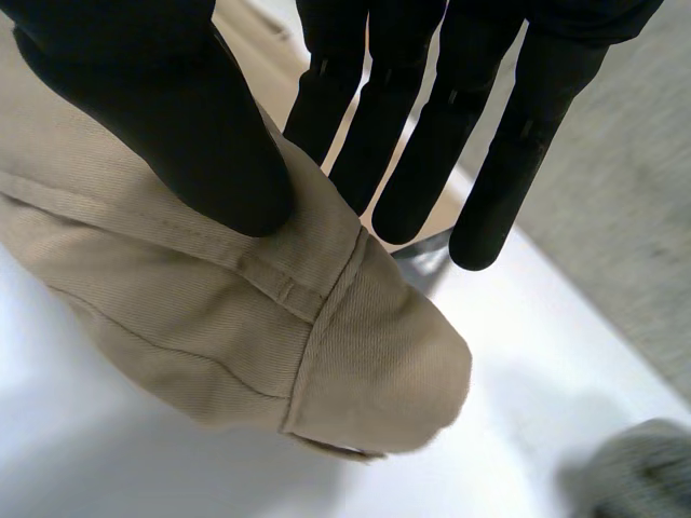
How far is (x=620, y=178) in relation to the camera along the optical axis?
545 mm

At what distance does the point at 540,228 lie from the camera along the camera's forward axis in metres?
0.61

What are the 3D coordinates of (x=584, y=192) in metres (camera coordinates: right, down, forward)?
(0.329, -0.085, 0.572)

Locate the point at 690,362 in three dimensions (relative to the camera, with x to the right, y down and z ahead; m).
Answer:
(0.443, 0.135, 0.535)

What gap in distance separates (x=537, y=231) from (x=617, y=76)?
218mm

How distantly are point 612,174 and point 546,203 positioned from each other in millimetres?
87

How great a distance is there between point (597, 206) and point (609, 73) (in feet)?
0.55

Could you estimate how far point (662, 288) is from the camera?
1.768 ft

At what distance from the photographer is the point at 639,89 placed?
0.52 metres

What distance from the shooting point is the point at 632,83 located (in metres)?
0.52

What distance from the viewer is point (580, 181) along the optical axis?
1.880 ft

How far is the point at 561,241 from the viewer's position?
60.0cm

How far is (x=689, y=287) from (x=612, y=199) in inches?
5.52

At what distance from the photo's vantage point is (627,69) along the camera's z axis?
0.52 m
